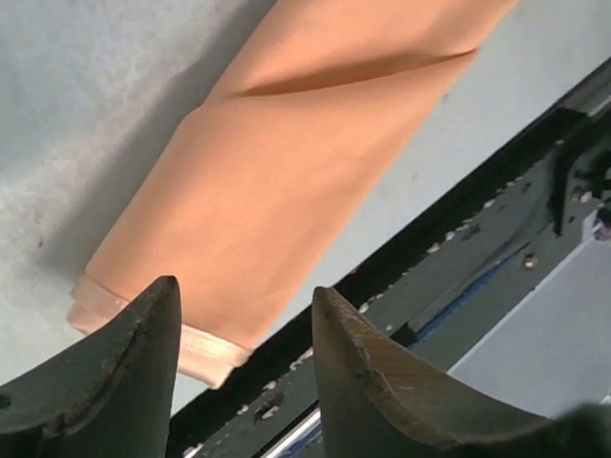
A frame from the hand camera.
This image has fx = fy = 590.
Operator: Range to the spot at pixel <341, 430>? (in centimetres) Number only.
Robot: 9.8
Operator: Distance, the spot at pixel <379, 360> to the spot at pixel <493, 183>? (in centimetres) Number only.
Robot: 27.5
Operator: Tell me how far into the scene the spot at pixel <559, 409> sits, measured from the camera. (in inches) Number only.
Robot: 26.2
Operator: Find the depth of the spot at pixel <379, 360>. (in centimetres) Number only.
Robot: 9.5
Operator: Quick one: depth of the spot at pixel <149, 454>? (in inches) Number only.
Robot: 4.1
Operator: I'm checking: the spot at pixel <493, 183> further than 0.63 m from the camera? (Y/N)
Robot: N
